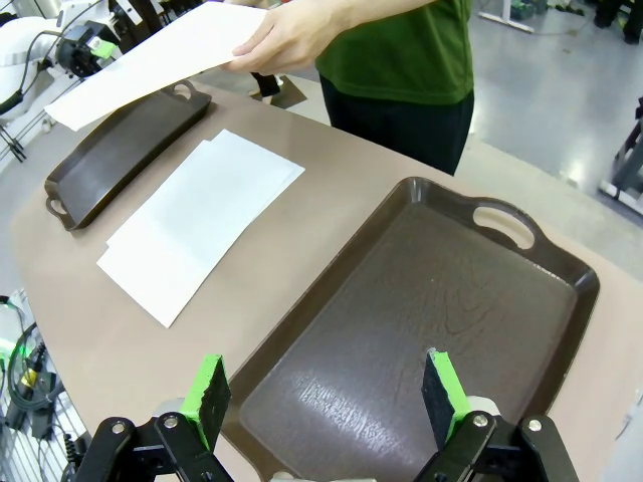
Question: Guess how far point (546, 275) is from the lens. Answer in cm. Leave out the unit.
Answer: 37.7

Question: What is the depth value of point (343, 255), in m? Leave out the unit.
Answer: 0.418

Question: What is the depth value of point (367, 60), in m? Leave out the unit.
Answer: 0.588

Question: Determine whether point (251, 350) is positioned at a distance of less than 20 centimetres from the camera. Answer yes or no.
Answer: No.

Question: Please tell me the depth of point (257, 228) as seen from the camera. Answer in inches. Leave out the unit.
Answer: 19.6

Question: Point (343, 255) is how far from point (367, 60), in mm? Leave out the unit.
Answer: 393

